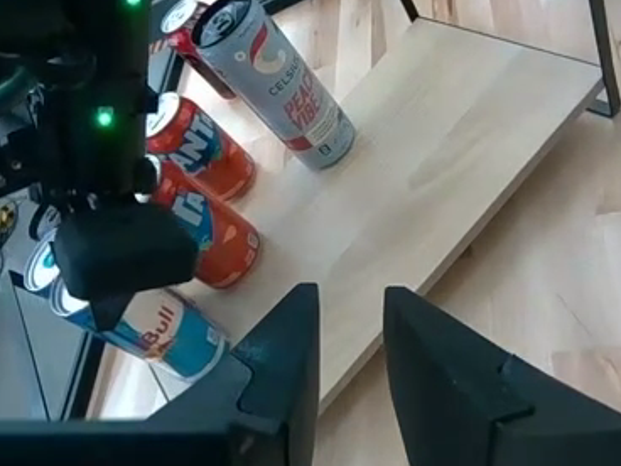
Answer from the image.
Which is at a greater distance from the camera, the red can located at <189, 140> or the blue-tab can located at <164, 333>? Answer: The red can
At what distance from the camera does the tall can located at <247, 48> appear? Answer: 0.383 m
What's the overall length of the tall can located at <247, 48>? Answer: 0.162 m
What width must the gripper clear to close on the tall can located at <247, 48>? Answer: 0.052 m
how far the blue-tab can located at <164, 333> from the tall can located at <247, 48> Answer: 0.205 m
